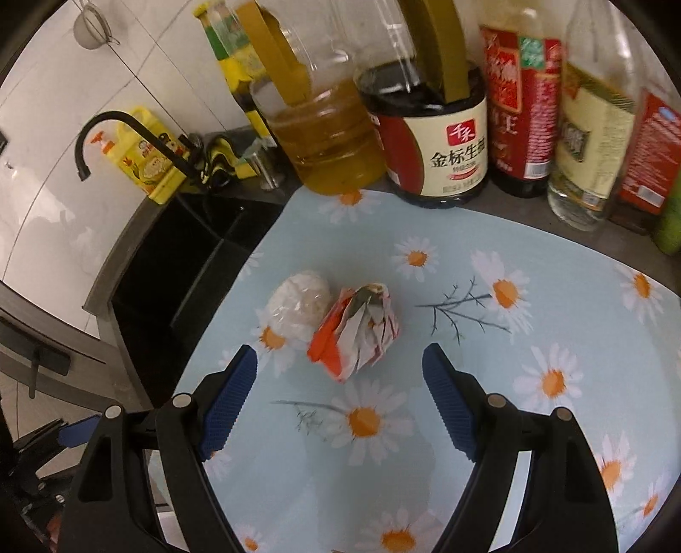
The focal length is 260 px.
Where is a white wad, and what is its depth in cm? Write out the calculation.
Location: (298, 304)
Endpoints: (278, 337), (319, 274)
Span in pixels = √((319 − 278)² + (337 − 274)²) = 75 px
Real span ≈ 5.3 cm
Distance from the camera = focal length × real span ÷ span in pixels = 260 × 5.3 ÷ 75 = 18.4 cm
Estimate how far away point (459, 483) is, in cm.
11.5
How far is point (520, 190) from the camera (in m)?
0.178
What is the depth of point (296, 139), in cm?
21.8
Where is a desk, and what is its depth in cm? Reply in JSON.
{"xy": [532, 298], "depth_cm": 14.9}
